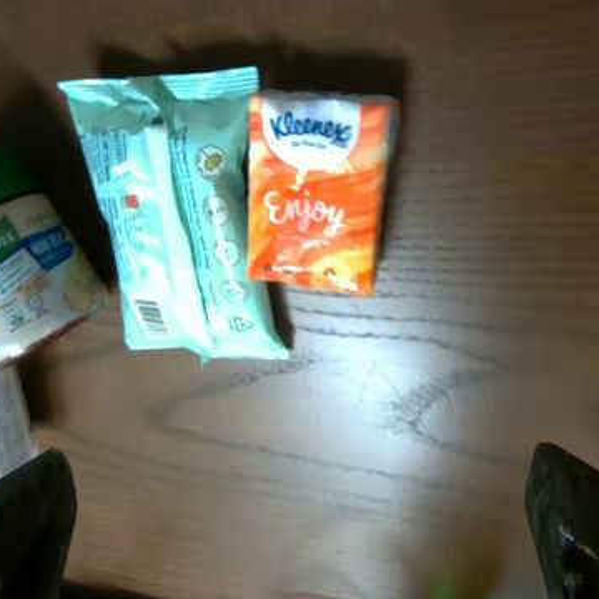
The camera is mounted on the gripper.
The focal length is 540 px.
the green pack at (x=160, y=125) lateral position vs fingertips	Left: 0.051 m.
Up/down to aim the jaws at the green pack at (x=160, y=125) (camera frame)	Up.
gripper advance to level with the green pack at (x=160, y=125)	0.145 m.
